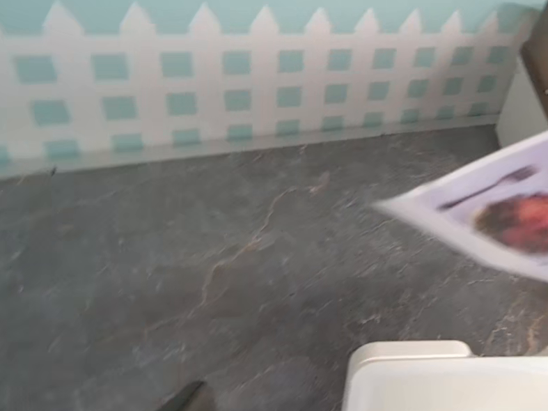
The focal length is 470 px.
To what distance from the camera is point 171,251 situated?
52.2cm

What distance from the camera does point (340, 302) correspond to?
0.48 metres

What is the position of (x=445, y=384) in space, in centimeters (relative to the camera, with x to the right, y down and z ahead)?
(8.4, 8.3, 22.7)

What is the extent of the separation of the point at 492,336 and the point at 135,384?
1.040ft

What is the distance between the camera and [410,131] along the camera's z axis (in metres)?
0.69

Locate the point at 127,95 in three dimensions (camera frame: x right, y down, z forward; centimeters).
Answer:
(-14.8, -11.6, 58.1)

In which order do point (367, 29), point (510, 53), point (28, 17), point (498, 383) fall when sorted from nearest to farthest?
point (498, 383)
point (28, 17)
point (367, 29)
point (510, 53)

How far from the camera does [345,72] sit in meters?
0.60

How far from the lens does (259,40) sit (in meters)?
0.55

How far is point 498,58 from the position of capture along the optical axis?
62.2cm

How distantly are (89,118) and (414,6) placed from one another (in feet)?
1.26

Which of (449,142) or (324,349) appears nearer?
(324,349)

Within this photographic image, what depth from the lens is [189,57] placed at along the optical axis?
55.7cm

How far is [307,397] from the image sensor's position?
432mm

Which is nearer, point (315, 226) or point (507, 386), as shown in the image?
point (507, 386)

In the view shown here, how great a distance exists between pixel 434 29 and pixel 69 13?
1.290 ft

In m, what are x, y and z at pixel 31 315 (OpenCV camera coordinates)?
(-0.184, 0.079, 0.489)

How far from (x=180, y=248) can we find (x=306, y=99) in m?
0.23

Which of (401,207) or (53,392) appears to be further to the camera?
(53,392)

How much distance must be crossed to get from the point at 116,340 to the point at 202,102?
256 millimetres

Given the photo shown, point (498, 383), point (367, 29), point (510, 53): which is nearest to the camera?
point (498, 383)

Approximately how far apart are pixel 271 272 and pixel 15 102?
0.986 ft

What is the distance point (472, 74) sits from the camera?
63.5cm
